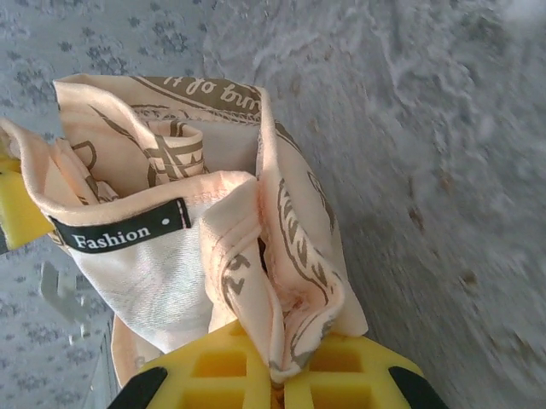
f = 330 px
The distance between the camera and the surface at (146, 256) comes out to 115 millimetres.
Depth comparison of the surface at (304, 221) and the surface at (144, 284): the farther is the surface at (144, 284).
Along the camera's viewing axis, the surface at (124, 256) is 114 millimetres out.
Relative to the camera, the surface at (440, 214) sits at a depth of 139 millimetres.
Of the surface at (226, 302) and the surface at (449, 140), the one sitting further away is the surface at (449, 140).
